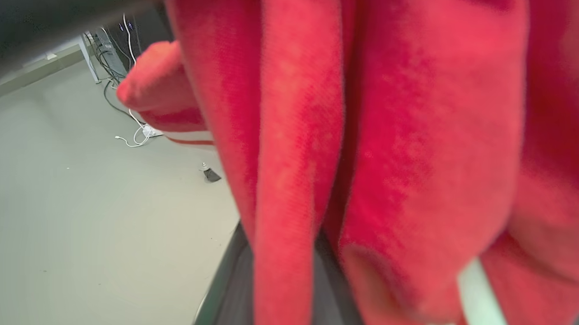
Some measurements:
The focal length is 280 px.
Q: Looking at this photo, is pixel 156,178 farther from the camera than pixel 202,234?
A: Yes.
Q: Depth to pixel 132,198, please. I need it in m.
A: Maybe 0.862 meters.
Q: Depth-wise, which is further back, pixel 188,295 or pixel 108,173?
A: That's pixel 108,173.
